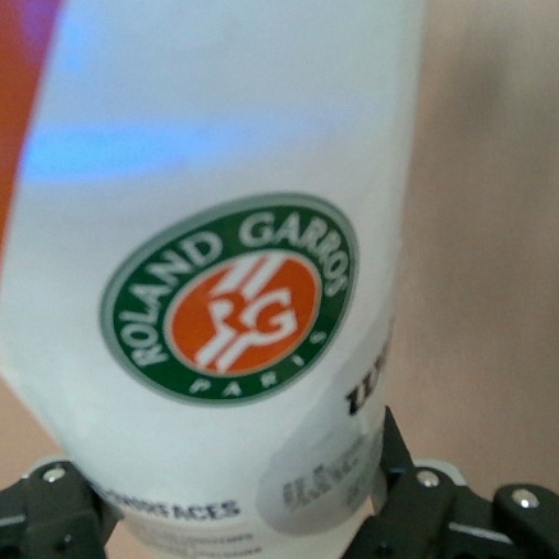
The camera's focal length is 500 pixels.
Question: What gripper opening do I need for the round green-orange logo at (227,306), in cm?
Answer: Close to 3.5 centimetres.

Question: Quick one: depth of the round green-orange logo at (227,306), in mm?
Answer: Approximately 63 millimetres.

